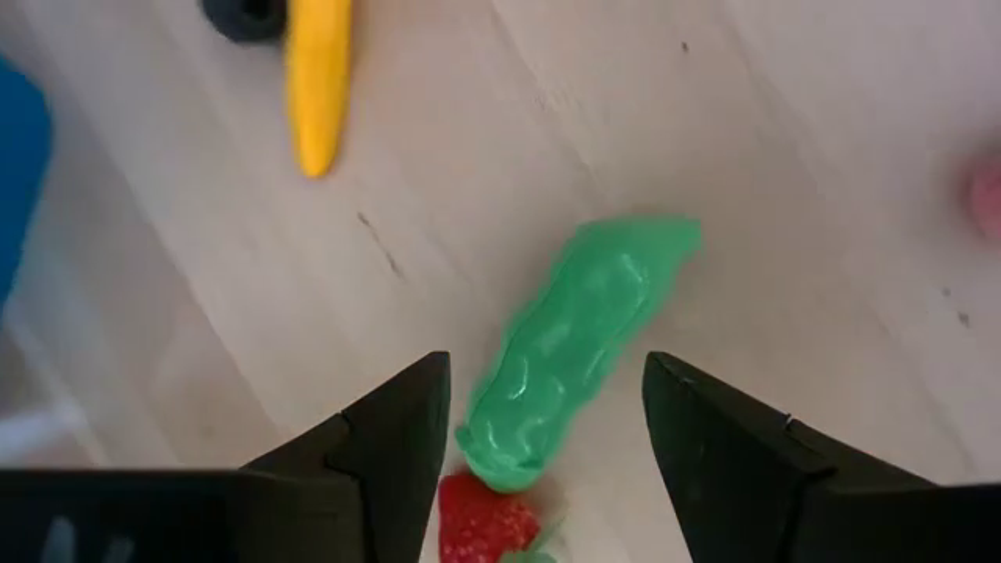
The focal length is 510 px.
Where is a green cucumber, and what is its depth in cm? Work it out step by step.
Position in the image: (571, 352)
Endpoints: (474, 473), (654, 216)
Span in pixels = sqrt((654 - 474)^2 + (473 - 216)^2) = 314 px
Actual span ≈ 8.0 cm
Depth = focal length * actual span / span in pixels = 510 * 8.0 / 314 = 13.0 cm
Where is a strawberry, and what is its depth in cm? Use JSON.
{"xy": [485, 519], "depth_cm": 13.9}
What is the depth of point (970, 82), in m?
0.111
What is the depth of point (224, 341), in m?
0.177
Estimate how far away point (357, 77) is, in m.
0.147
